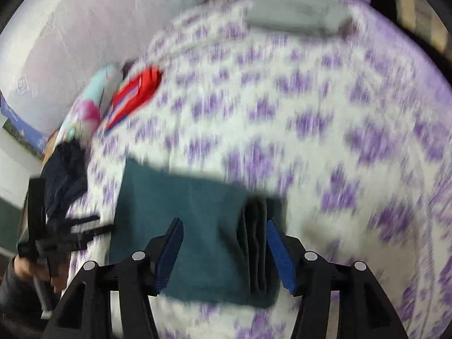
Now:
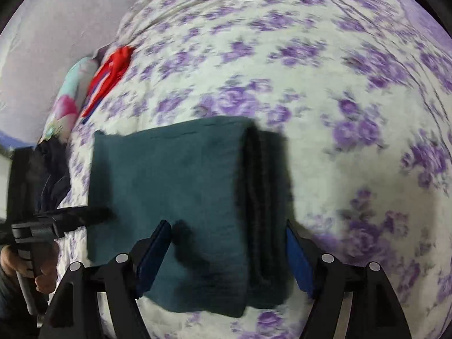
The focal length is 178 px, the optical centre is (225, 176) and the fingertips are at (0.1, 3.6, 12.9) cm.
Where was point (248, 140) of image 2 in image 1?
[254, 203]
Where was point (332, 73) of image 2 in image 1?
[333, 147]
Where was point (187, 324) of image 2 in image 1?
[196, 322]
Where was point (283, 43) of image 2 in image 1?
[300, 109]
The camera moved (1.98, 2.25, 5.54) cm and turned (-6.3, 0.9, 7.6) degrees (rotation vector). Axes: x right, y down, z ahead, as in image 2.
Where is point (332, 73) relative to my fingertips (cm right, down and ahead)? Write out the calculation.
Same point in image 1: (333, 147)
Lens distortion: too large to triangulate
Estimated depth: about 11.6 cm
Right of the camera: about 9.4 cm
Down from the camera: about -9.0 cm
Offset = (right, down, depth) - fingertips = (9.4, -9.0, 11.6) - (0.1, 3.6, 12.9) = (9.3, -12.6, -1.3) cm
Between the fingers? no
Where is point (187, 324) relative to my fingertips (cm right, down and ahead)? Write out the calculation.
Same point in image 1: (196, 322)
Lens distortion: too large to triangulate
Estimated depth: about 11.2 cm
Right of the camera: about -3.3 cm
Down from the camera: about 12.9 cm
Offset = (right, down, depth) - fingertips = (-3.3, 12.9, 11.2) - (0.1, 3.6, 12.9) = (-3.4, 9.3, -1.7) cm
Between the fingers? no
